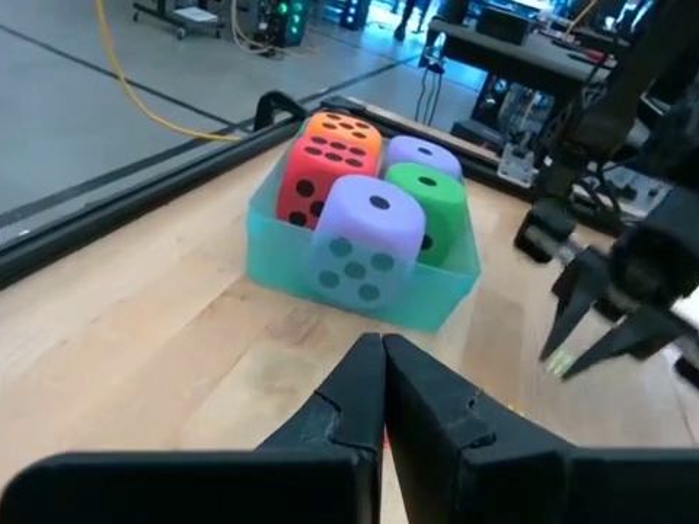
1. right or left: where does the translucent green tray at pixel (x=436, y=288) have to go to get to the red die at pixel (x=325, y=159)?
left
2. Given that the red die at pixel (x=325, y=159) won't move, must the green die at pixel (x=436, y=189) go left or right to reach it?
left
3. Relative to the photo, should the red die at pixel (x=325, y=159) be pushed down or up so it arrives at the translucent green tray at pixel (x=436, y=288)?
down
4. Is the purple-blue die at pixel (x=370, y=224) too wide to go between the gripper's fingers at their full opening of 4 centimetres?
yes
5. What is the camera-frame offset (left/right, up/down, forward/back) of the translucent green tray at pixel (x=436, y=288) relative to the purple-blue die at pixel (x=370, y=224)?
right: 5.0 centimetres, down: 4.6 centimetres, forward: 1.5 centimetres
6. Taking the green die at pixel (x=436, y=189) as the starting point, is the translucent green tray at pixel (x=436, y=288) up or down in the frame?
down
